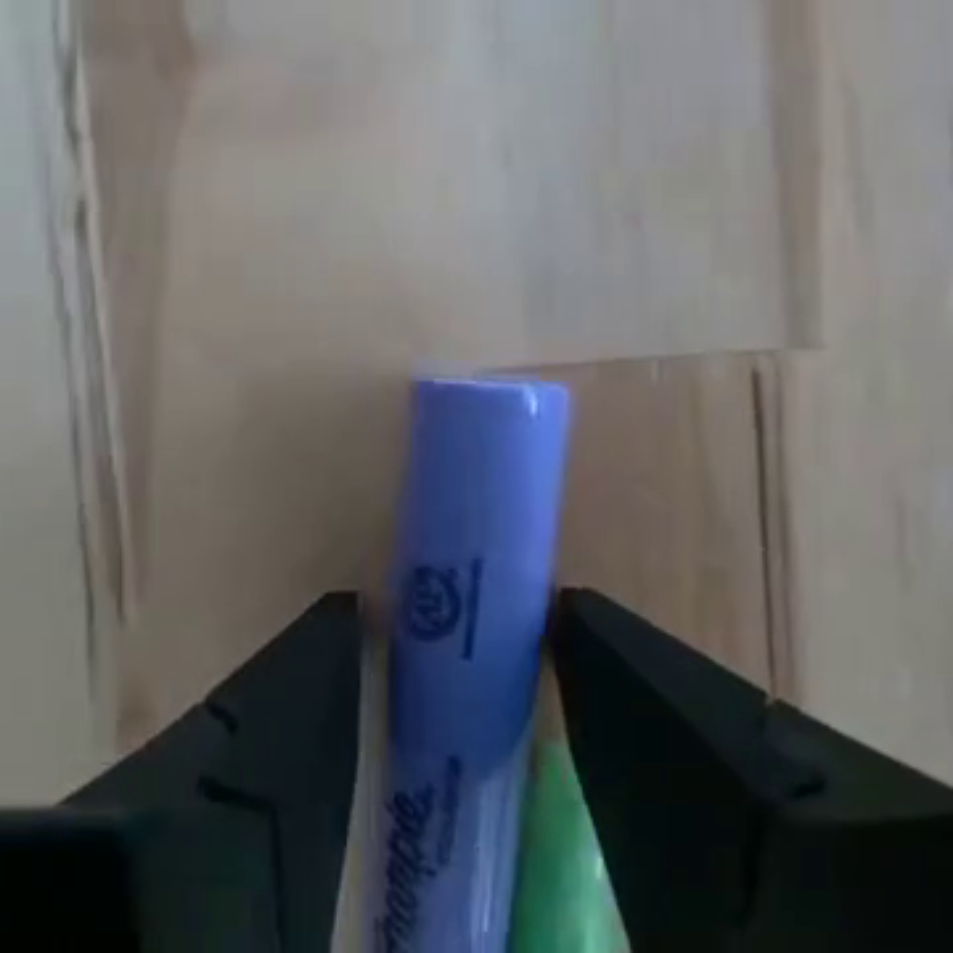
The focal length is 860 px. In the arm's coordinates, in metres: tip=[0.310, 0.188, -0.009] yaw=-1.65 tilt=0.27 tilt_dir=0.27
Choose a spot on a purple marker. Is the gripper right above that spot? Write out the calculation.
Purple marker: at (461, 570)
Spot straight below the gripper: (470, 623)
Error right in the picture: about -0.001 m
Error up in the picture: about 0.011 m
Picture right, in the arm's axes = (cos(yaw), sin(yaw)) = (cos(-1.65), sin(-1.65)) = (-0.079, -0.997)
Picture up, in the arm's axes = (-sin(yaw), cos(yaw)) = (0.997, -0.079)
Move = error right * picture right + error up * picture up = -0.001 * (-0.079, -0.997) + 0.011 * (0.997, -0.079) = (0.011, 0.000) m
Goal = tip + move = (0.310, 0.188) + (0.011, 0.000) = (0.321, 0.188) m
Length of the move = sqrt(0.011^2 + 0.000^2) = 0.011 m
Lined up (within 0.02 m)? 0.011 < 0.02, so yes
